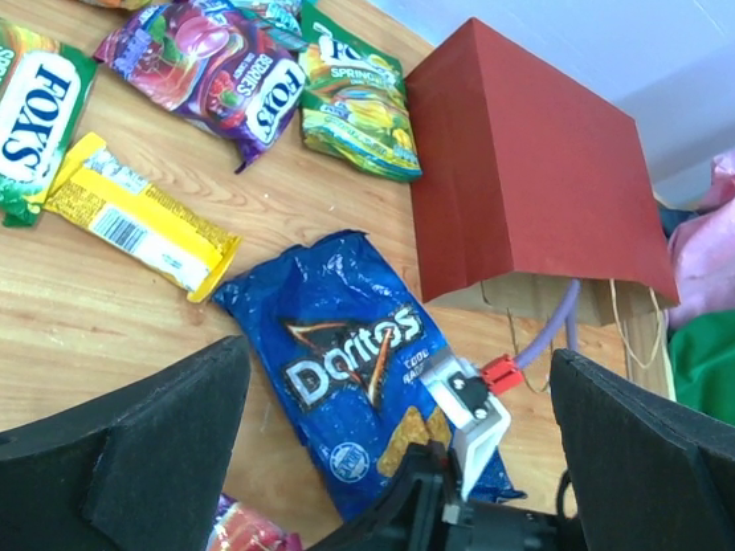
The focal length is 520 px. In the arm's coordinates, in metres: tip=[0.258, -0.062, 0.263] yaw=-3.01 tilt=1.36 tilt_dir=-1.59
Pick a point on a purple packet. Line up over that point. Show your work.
Purple packet: pixel (201, 60)
Where the gripper would land: (167, 448)
Gap right in the picture ≈ -0.046 m, ignoring height (the point only appears right of the landing spot because of the viewpoint)
Gap up in the picture ≈ 0.280 m
Picture right, in the arm's axes = (cos(yaw), sin(yaw)) = (cos(-3.01), sin(-3.01)) = (-0.991, -0.131)
Picture up, in the arm's axes = (-sin(yaw), cos(yaw)) = (0.131, -0.991)
Move = gap right · picture right + gap up · picture up = -0.046 · (-0.991, -0.131) + 0.280 · (0.131, -0.991) = (0.082, -0.271) m
Target = tip + move = (0.258, -0.062) + (0.082, -0.271) = (0.340, -0.333) m
Distance to move = √(0.082² + (-0.271)²) = 0.283 m
Lined up before the move (within 0.02 m)? 0.283 ≥ 0.02, so no
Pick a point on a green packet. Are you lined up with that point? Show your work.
Green packet: pixel (28, 80)
Where the gripper would land: (167, 448)
Gap right in the picture ≈ -0.139 m
Gap up in the picture ≈ 0.208 m
Picture right, in the arm's axes = (cos(yaw), sin(yaw)) = (cos(-3.01), sin(-3.01)) = (-0.991, -0.131)
Picture up, in the arm's axes = (-sin(yaw), cos(yaw)) = (0.131, -0.991)
Move = gap right · picture right + gap up · picture up = -0.139 · (-0.991, -0.131) + 0.208 · (0.131, -0.991) = (0.165, -0.188) m
Target = tip + move = (0.258, -0.062) + (0.165, -0.188) = (0.423, -0.250) m
Distance to move = √(0.165² + (-0.188)²) = 0.250 m
Lined up (within 0.02 m)? 0.250 ≥ 0.02, so no
